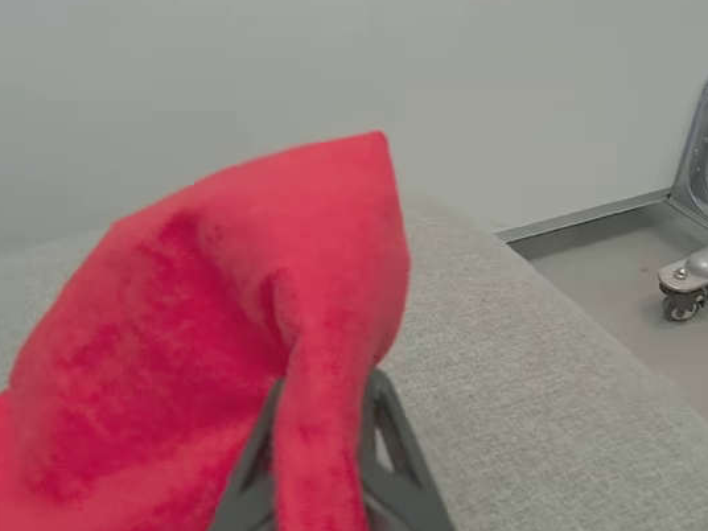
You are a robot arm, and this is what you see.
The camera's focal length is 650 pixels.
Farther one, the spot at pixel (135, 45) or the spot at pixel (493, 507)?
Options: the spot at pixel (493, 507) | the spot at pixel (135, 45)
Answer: the spot at pixel (135, 45)
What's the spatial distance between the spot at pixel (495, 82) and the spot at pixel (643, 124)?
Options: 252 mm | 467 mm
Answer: 252 mm
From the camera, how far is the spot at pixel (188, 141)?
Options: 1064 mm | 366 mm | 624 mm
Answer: 624 mm
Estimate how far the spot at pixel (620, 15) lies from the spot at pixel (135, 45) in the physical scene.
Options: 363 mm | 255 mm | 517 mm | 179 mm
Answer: 517 mm
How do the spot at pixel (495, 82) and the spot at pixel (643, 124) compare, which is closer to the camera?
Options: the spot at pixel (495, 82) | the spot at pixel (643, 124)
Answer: the spot at pixel (495, 82)
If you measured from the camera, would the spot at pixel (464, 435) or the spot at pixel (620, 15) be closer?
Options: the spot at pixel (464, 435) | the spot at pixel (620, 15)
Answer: the spot at pixel (464, 435)
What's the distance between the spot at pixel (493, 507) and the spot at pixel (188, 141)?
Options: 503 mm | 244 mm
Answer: 503 mm
